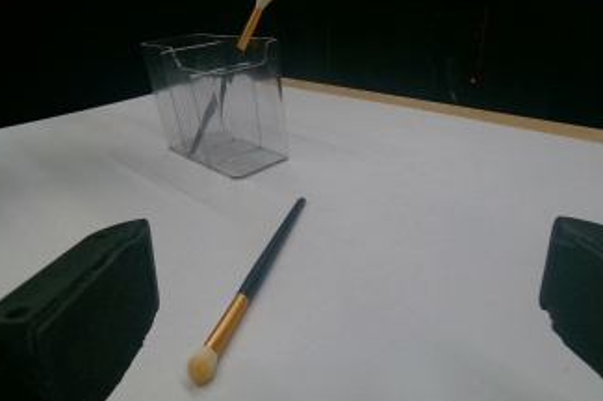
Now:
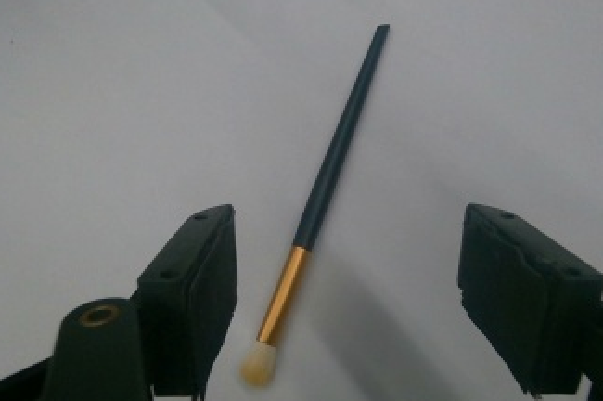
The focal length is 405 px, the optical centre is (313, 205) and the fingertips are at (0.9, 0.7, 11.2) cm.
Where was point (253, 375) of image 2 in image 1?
[199, 371]
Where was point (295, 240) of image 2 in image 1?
[239, 291]
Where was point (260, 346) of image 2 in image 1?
[207, 349]
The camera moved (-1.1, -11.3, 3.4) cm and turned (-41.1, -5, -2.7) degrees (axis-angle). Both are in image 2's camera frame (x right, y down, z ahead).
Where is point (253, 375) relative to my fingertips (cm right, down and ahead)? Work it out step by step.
Same point in image 1: (199, 371)
Lens distortion: small
With the camera's turn undone = (199, 371) rotated by (41.1, 5, 2.7) degrees = (239, 62)
Parallax in y = 62 - 375 = -313 px
Pixels from centre = 62 - 205 = -143 px
Depth = (focal length · move down - pixels from centre · move ahead) / parallax = (405 · (-11.3) - (-143) · 3.4) / (-313) = (-4576.5 - (-486.2)) / (-313) = -4090.3 / (-313) = 13.1 cm
Right of the camera = (x - centre x) · depth / focal length = (253 - 313) · 13.1 / 405 = -1.9 cm
Down from the camera = (y - centre y) · depth / focal length = (375 - 205) · 13.1 / 405 = 5.5 cm
Offset = (right, down, depth) - fingertips = (-1.9, 5.5, 13.1) - (0.9, 0.7, 11.2) = (-2.8, 4.8, 1.9) cm
Between the fingers? no
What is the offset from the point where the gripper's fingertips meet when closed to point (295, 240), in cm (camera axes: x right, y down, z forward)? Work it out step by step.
Same point in image 1: (239, 291)
Lens distortion: small
With the camera's turn undone = (239, 291) rotated by (41.1, 5, 2.7) degrees = (273, -23)
Parallax in y = -23 - 240 = -263 px
Pixels from centre = -23 - 205 = -228 px
Depth = (focal length · move down - pixels from centre · move ahead) / parallax = (405 · (-11.3) - (-228) · 3.4) / (-263) = (-4576.5 - (-775.2)) / (-263) = -3801.3 / (-263) = 14.5 cm
Right of the camera = (x - centre x) · depth / focal length = (295 - 313) · 14.5 / 405 = -0.6 cm
Down from the camera = (y - centre y) · depth / focal length = (240 - 205) · 14.5 / 405 = 1.3 cm
Offset = (right, down, depth) - fingertips = (-0.6, 1.3, 14.5) - (0.9, 0.7, 11.2) = (-1.5, 0.6, 3.3) cm
Between the fingers? no
